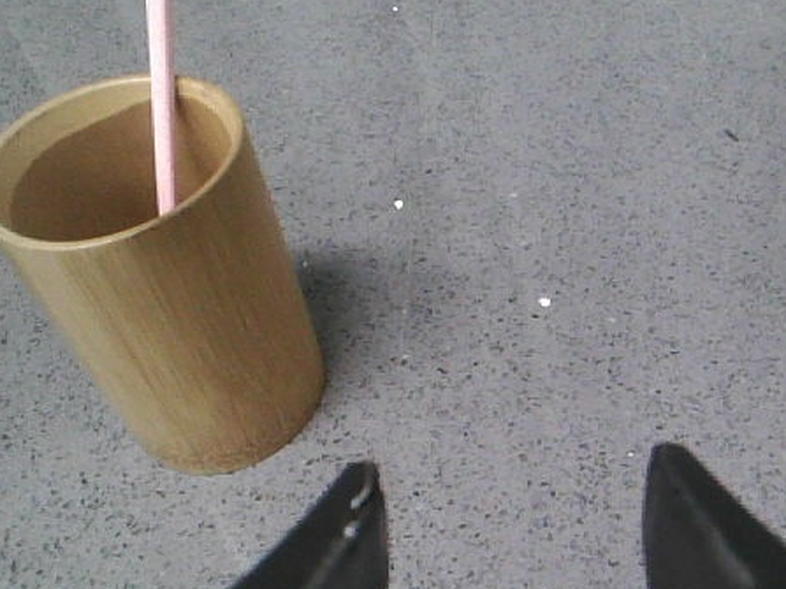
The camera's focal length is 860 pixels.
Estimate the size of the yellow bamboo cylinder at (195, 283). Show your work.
True size ≈ 14.6 cm
Edge pixels: (60, 95), (299, 429)
Size in the image = √((299 - 60)² + (429 - 95)²) = 411 px
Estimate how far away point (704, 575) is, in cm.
8.5
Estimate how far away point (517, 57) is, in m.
0.516
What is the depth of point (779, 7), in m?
0.541
